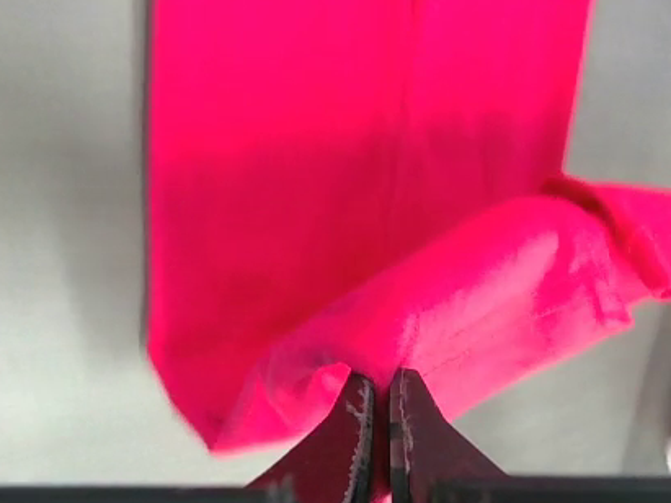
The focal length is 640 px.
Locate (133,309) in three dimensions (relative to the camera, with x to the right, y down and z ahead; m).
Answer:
(-0.073, 0.021, 0.241)

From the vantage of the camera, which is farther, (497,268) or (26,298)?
(26,298)

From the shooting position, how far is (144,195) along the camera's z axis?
0.23 meters

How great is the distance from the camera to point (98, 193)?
0.738 feet

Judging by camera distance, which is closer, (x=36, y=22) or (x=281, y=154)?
(x=36, y=22)

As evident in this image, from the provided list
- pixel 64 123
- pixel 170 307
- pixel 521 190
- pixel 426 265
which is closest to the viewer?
pixel 426 265

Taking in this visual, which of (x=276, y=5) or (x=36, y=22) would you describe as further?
(x=276, y=5)

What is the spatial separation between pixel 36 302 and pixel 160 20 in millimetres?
102

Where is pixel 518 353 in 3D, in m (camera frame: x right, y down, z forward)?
(0.059, 0.033, 0.200)

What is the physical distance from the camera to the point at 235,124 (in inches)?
9.33

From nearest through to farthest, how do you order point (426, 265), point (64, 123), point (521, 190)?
point (426, 265), point (64, 123), point (521, 190)

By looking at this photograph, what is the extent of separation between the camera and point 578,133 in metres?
0.34

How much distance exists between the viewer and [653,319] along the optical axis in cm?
43.3

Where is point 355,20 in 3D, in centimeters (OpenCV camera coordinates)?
(0.8, -8.7, 24.8)

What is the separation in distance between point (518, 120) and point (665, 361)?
0.27m

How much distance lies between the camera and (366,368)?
136 mm

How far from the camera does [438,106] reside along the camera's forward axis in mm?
278

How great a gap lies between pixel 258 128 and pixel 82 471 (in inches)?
5.71

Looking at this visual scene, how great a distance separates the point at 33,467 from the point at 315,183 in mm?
148

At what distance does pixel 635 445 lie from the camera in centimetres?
47.2

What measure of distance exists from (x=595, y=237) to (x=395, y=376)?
117 millimetres

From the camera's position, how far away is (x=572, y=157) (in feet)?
1.12

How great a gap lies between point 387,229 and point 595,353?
209mm
